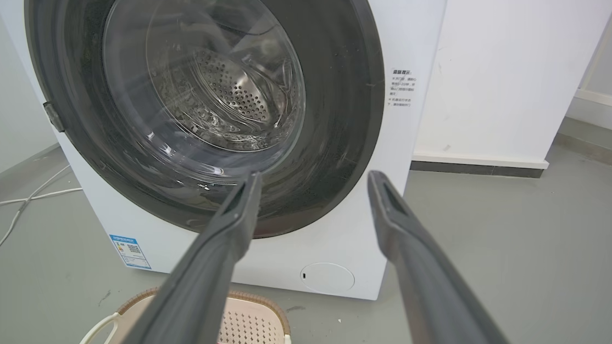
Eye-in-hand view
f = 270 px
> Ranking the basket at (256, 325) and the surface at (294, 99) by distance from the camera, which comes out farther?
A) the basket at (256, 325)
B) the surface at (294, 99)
A) the basket at (256, 325)
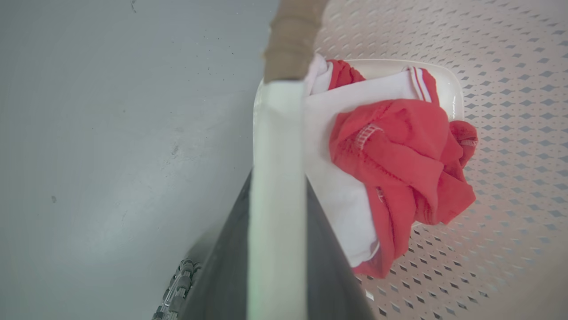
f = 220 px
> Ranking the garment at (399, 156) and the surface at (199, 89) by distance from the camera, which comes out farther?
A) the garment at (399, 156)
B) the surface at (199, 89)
B) the surface at (199, 89)
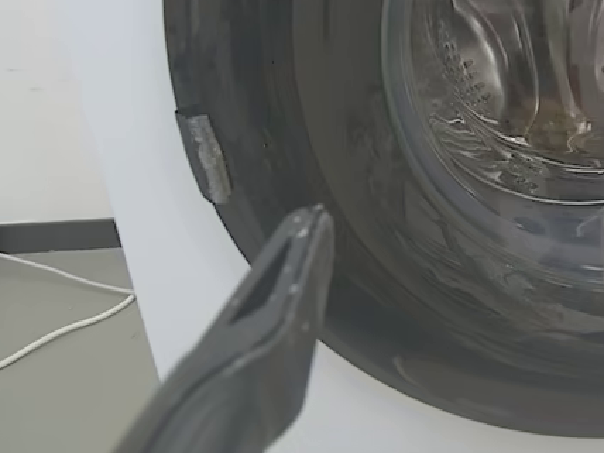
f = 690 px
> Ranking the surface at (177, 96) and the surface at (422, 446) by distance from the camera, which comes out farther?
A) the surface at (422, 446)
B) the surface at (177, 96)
A) the surface at (422, 446)
